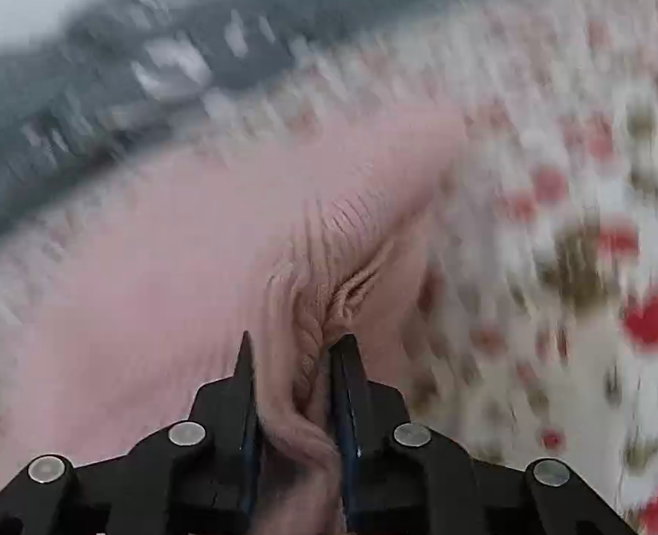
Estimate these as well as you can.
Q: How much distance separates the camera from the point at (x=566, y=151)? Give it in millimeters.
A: 193mm
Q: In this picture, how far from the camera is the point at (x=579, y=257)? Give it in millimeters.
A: 147mm
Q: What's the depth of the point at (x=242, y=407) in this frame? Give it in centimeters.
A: 8.9cm
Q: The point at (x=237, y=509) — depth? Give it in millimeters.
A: 67mm
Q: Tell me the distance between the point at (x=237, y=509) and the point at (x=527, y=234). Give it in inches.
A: 5.7in
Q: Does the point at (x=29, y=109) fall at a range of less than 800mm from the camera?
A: yes
